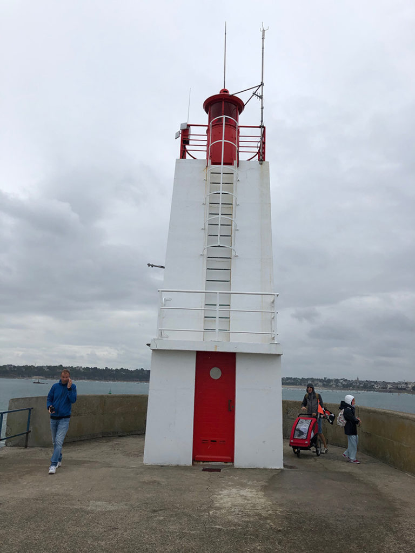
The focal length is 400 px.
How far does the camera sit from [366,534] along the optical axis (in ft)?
16.5

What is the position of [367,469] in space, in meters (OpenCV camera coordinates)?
(3.52, 4.26, 8.88)

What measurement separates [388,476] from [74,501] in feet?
20.4

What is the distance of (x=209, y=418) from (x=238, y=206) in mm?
5480

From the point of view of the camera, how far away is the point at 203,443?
895 cm

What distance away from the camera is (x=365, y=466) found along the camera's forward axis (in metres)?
9.16

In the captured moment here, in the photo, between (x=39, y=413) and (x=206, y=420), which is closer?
(x=206, y=420)

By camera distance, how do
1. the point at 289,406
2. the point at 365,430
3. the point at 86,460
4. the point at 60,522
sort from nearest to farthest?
the point at 60,522 < the point at 86,460 < the point at 365,430 < the point at 289,406

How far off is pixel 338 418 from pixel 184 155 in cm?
838

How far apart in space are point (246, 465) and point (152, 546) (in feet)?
15.0

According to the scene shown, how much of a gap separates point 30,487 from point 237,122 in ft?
34.9

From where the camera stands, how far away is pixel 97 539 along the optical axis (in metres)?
4.65

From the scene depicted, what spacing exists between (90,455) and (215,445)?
3155mm

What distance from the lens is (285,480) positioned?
7578mm

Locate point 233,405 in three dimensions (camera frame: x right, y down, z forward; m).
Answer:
(0.59, 2.91, 9.08)

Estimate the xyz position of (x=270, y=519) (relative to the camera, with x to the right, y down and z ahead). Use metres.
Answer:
(0.85, 3.27, 5.41)

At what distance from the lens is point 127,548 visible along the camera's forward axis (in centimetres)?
445

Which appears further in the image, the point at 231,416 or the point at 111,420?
the point at 111,420

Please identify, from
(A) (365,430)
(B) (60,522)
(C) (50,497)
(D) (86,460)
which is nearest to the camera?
(B) (60,522)

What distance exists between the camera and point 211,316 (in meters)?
9.94

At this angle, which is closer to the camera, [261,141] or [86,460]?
[86,460]

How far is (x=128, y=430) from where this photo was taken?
13.0 meters

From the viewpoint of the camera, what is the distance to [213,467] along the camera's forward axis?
28.1 ft
